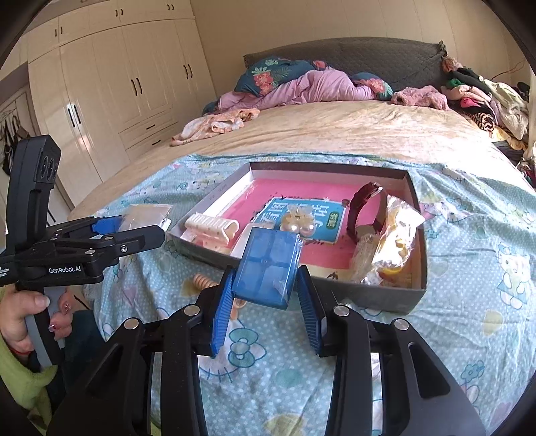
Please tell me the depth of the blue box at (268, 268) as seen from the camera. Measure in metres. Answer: 0.108
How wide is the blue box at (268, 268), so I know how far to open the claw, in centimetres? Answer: 3.1
